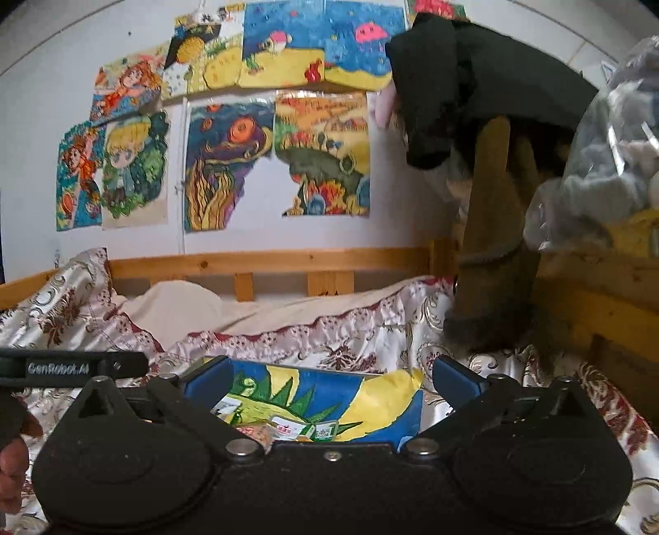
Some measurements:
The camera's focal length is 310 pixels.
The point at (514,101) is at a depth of 345 mm.
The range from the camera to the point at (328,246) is 845 mm.
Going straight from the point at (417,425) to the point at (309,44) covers 983 mm.
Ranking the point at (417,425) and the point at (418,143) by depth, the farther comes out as the point at (418,143).
